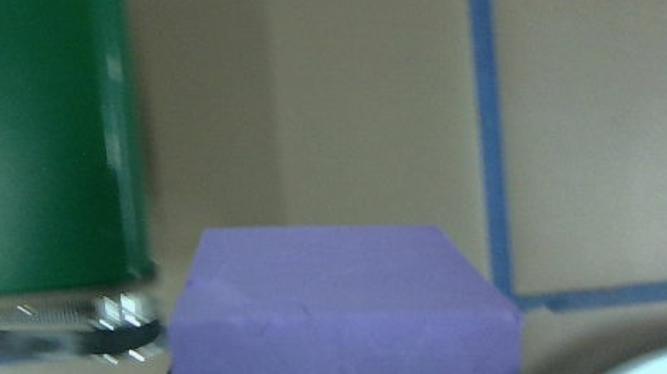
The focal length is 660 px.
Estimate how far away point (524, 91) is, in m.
0.29
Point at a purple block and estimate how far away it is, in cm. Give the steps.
Pixel: (344, 343)
Edge pixels: (171, 348), (520, 348)
Size in the image = 520 − 171 = 349 px
Real size ≈ 6.1 cm
Depth = focal length × real size ÷ size in the image = 660 × 6.1 ÷ 349 = 11.5 cm
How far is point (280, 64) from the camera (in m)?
0.29
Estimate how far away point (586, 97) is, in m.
0.29
